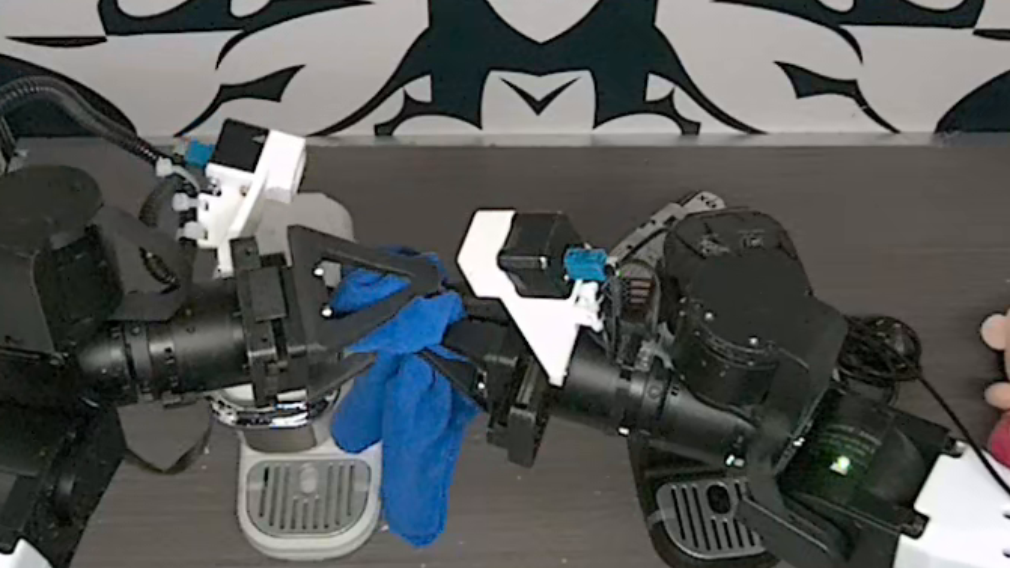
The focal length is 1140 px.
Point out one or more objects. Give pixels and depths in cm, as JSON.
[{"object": "black coiled power cable", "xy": [876, 353], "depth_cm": 102.5}]
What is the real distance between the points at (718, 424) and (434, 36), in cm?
70.4
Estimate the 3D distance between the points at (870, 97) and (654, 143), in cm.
23.8
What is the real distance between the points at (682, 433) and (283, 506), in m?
0.476
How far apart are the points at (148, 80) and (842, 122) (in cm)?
74.6
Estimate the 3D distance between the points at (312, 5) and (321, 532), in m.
0.523
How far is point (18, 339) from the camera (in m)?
0.503
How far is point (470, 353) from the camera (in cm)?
55.7
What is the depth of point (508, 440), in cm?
53.9
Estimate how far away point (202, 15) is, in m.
1.132
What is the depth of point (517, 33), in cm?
115.5
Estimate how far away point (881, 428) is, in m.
0.540
